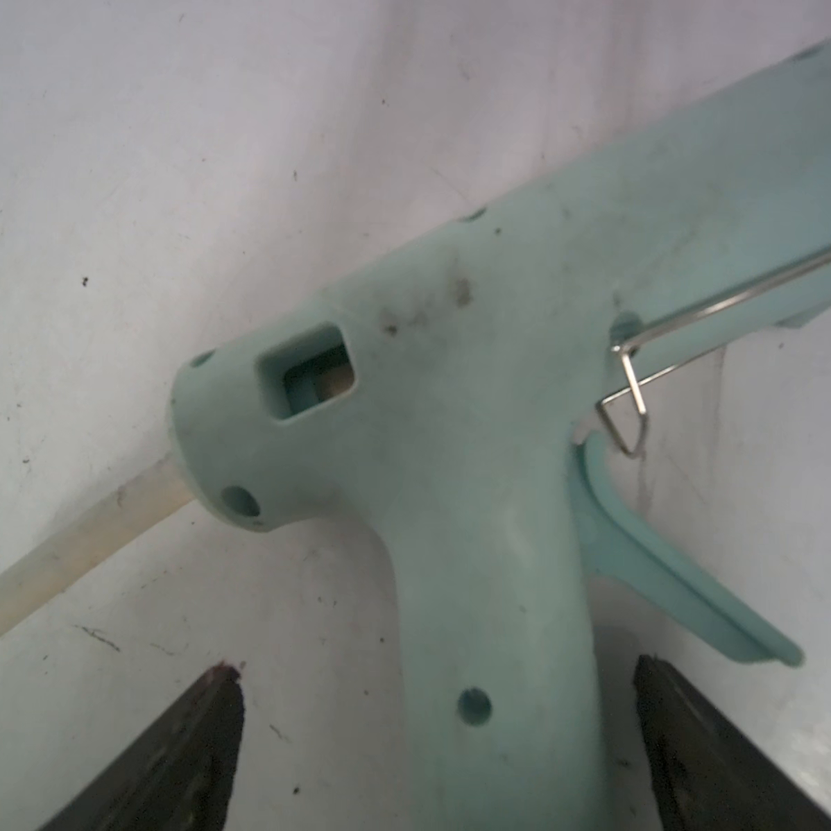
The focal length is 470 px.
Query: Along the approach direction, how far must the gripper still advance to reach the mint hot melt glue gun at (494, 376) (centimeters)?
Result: 0.9 centimetres
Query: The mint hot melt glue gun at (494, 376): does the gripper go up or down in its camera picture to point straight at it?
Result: Up
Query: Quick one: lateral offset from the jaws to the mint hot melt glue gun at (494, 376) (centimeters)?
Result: 1.2 centimetres to the right
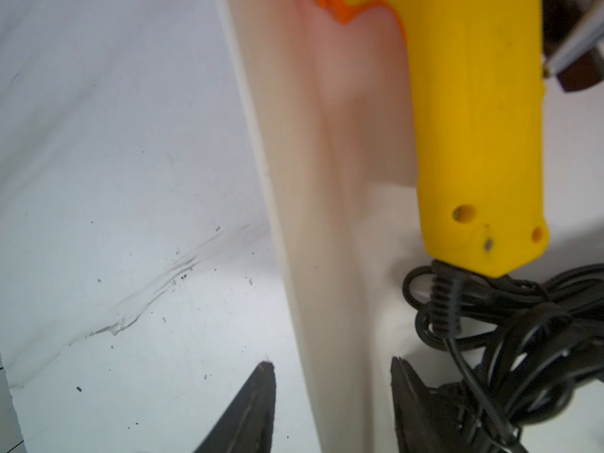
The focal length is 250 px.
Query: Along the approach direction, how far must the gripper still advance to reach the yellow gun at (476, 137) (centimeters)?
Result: 0.8 centimetres
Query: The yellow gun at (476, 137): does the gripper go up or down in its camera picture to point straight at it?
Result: Up
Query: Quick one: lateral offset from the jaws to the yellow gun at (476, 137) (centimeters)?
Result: 4.1 centimetres to the right
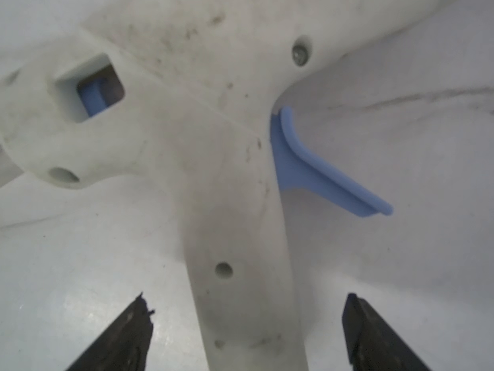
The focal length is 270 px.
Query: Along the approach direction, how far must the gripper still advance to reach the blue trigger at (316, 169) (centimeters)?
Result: 1.4 centimetres
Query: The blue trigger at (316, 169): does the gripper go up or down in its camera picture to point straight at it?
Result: Up
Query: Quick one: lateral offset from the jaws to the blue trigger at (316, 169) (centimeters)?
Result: 2.1 centimetres to the right
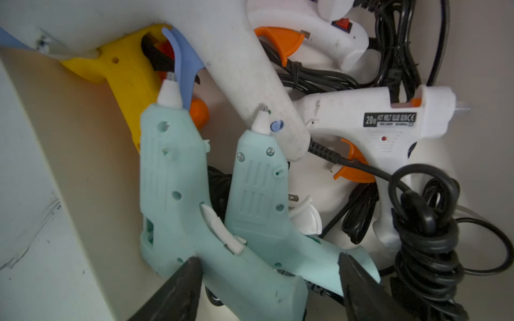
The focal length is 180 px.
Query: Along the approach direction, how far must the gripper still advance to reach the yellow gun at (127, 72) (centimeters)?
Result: 6.5 centimetres
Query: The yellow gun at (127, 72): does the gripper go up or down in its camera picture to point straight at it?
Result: Up
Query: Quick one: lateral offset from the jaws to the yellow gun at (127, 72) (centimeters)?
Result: 8.8 centimetres to the left
